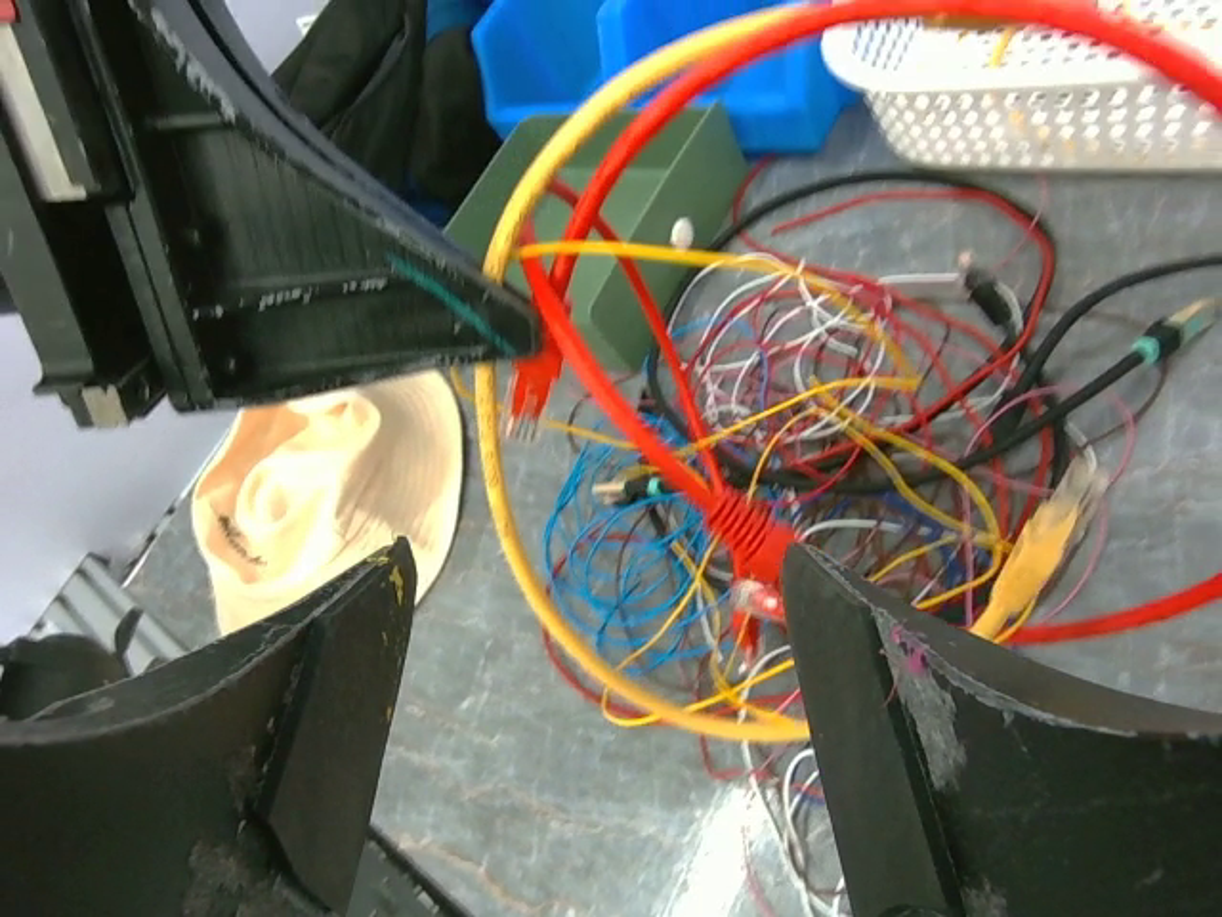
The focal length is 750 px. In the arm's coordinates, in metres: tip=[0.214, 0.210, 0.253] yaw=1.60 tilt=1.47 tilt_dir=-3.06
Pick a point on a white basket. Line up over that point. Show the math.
White basket: pixel (961, 100)
Spot straight below the gripper: (850, 775)
Error right in the picture ~ 0.132 m
Error up in the picture ~ 0.308 m
Picture right, in the arm's axes = (cos(yaw), sin(yaw)) = (cos(1.60), sin(1.60)) = (-0.029, 1.000)
Picture up, in the arm's axes = (-sin(yaw), cos(yaw)) = (-1.000, -0.029)
Move = error right * picture right + error up * picture up = 0.132 * (-0.029, 1.000) + 0.308 * (-1.000, -0.029) = (-0.312, 0.123) m
Goal = tip + move = (0.214, 0.210) + (-0.312, 0.123) = (-0.098, 0.333) m
Length of the move = sqrt((-0.312)**2 + 0.123**2) = 0.335 m
Lined up before moving (within 0.02 m)? 0.335 >= 0.02, so no
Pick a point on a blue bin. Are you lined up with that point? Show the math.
Blue bin: pixel (783, 100)
Spot straight below the gripper: (850, 775)
Error right in the picture ~ 0.044 m (as if seen from straight overhead; perspective puts the point's pixel left of the landing spot)
Error up in the picture ~ 0.391 m
Picture right, in the arm's axes = (cos(yaw), sin(yaw)) = (cos(1.60), sin(1.60)) = (-0.029, 1.000)
Picture up, in the arm's axes = (-sin(yaw), cos(yaw)) = (-1.000, -0.029)
Move = error right * picture right + error up * picture up = 0.044 * (-0.029, 1.000) + 0.391 * (-1.000, -0.029) = (-0.392, 0.033) m
Goal = tip + move = (0.214, 0.210) + (-0.392, 0.033) = (-0.178, 0.243) m
Length of the move = sqrt((-0.392)**2 + 0.033**2) = 0.393 m
Lined up (within 0.02 m)? 0.393 >= 0.02, so no
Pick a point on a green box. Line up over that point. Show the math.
Green box: pixel (690, 172)
Spot straight below the gripper: (850, 775)
Error right in the picture ~ -0.023 m
Error up in the picture ~ 0.364 m
Picture right, in the arm's axes = (cos(yaw), sin(yaw)) = (cos(1.60), sin(1.60)) = (-0.029, 1.000)
Picture up, in the arm's axes = (-sin(yaw), cos(yaw)) = (-1.000, -0.029)
Move = error right * picture right + error up * picture up = -0.023 * (-0.029, 1.000) + 0.364 * (-1.000, -0.029) = (-0.363, -0.034) m
Goal = tip + move = (0.214, 0.210) + (-0.363, -0.034) = (-0.149, 0.176) m
Length of the move = sqrt((-0.363)**2 + (-0.034)**2) = 0.365 m
Lined up before moving (within 0.02 m)? 0.365 >= 0.02, so no
